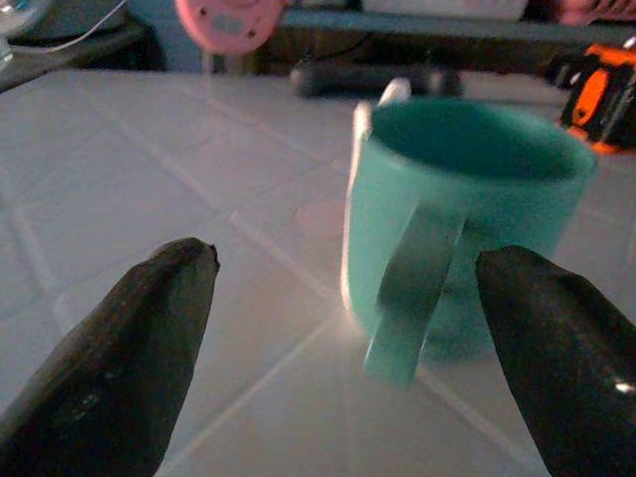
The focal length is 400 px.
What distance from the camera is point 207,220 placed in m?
0.254

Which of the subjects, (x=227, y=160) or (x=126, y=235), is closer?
(x=126, y=235)

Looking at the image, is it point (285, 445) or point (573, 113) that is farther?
point (573, 113)

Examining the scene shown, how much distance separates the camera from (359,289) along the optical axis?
16.3cm

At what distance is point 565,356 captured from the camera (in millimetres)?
66

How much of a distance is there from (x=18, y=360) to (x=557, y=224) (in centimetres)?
20.8

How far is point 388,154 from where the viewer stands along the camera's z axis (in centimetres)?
12.7

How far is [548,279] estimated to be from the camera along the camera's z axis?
0.075 m

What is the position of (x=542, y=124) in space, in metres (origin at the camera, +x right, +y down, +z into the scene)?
(0.094, -0.043, 0.166)

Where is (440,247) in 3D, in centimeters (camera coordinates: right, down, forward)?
(3.6, 0.5, 11.4)

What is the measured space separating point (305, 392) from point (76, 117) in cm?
37.3

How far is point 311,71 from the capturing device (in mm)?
451

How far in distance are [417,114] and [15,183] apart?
277mm

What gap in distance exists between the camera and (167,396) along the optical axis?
7.2cm

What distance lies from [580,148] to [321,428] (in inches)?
5.47

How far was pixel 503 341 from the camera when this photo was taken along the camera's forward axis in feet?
0.284

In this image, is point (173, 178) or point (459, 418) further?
point (173, 178)

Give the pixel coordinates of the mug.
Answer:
[460,214]
